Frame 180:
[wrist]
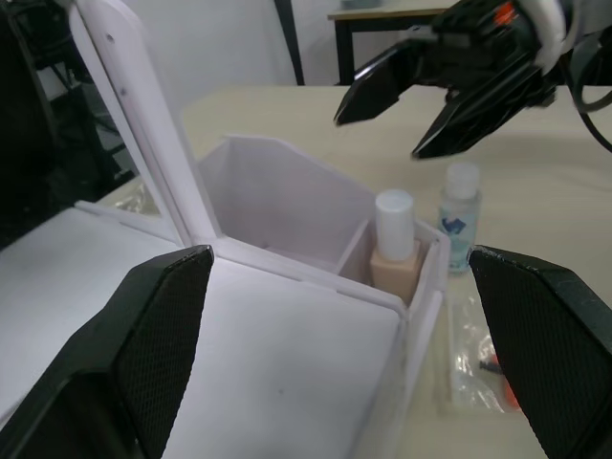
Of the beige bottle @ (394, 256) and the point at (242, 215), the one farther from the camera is the point at (242, 215).
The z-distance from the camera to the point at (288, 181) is 12.3 in.
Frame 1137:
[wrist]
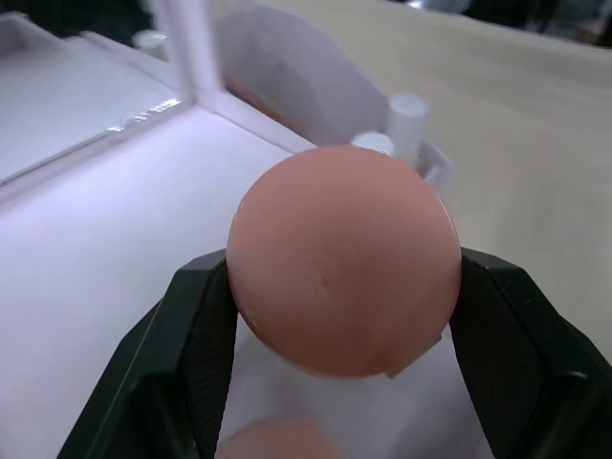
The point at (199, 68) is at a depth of 7.7 in.
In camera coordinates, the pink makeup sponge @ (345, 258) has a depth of 3.3 in.
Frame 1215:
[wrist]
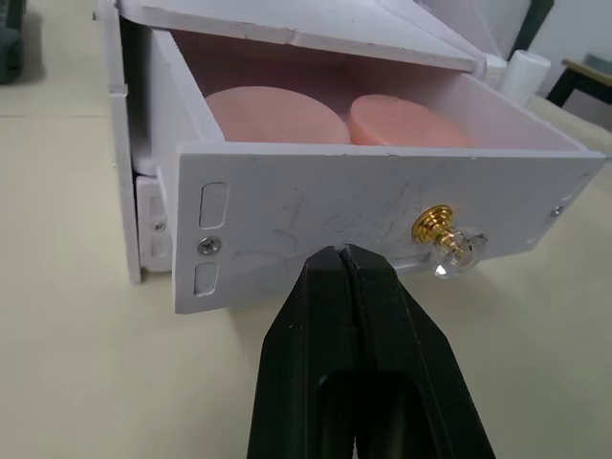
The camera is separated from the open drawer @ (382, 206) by 4.0 in.
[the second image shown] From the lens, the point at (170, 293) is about 2.9 in away.
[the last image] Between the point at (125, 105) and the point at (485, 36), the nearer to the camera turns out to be the point at (125, 105).
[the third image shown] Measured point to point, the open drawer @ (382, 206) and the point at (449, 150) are 0.9 in apart.
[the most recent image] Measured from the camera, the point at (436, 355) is 2.4 in away.
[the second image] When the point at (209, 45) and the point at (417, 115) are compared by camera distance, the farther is the point at (417, 115).
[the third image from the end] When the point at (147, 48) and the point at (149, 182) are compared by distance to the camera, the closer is the point at (147, 48).
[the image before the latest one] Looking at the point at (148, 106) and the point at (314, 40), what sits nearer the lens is the point at (148, 106).
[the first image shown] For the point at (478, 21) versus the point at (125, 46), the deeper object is the point at (478, 21).
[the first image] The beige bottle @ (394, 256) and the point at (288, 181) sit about 4.3 in from each other.
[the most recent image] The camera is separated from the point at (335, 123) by 5.6 in.
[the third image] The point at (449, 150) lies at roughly 4.0 in from the camera.
